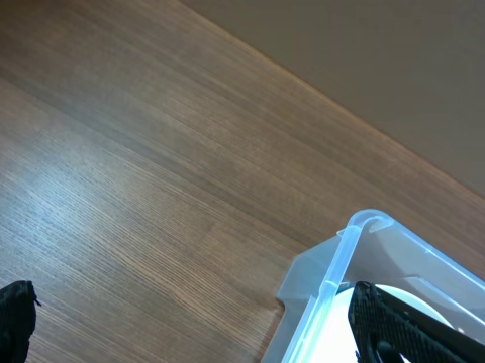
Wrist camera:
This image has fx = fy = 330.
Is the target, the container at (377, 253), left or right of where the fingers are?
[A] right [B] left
A

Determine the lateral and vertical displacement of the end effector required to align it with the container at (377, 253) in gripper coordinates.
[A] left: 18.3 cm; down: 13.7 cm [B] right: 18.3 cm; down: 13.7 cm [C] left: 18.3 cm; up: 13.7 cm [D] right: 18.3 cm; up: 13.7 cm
B

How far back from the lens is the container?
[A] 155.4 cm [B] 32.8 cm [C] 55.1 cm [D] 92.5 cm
B

